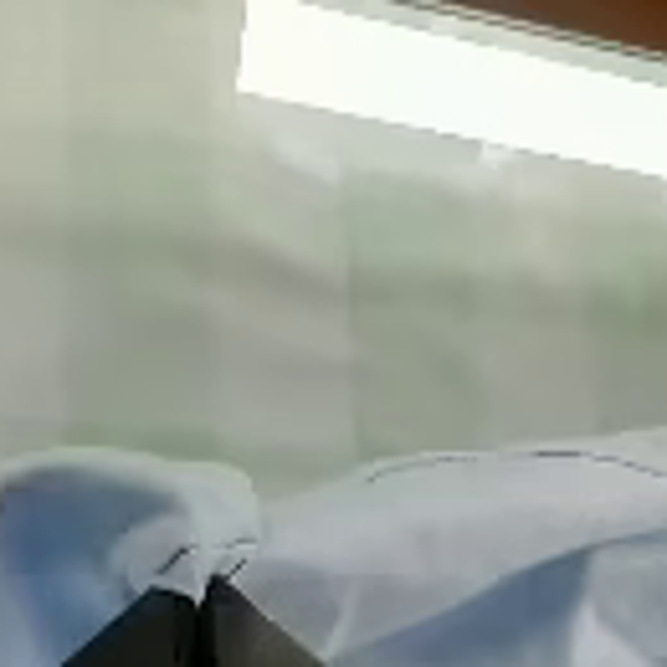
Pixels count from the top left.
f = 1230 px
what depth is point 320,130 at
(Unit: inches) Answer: 13.9 inches
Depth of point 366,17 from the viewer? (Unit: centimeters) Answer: 37.4 centimeters
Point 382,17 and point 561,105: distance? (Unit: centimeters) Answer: 6.4 centimeters
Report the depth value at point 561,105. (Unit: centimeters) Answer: 39.8 centimeters
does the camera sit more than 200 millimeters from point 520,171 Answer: yes
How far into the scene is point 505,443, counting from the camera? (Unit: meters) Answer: 0.345 meters
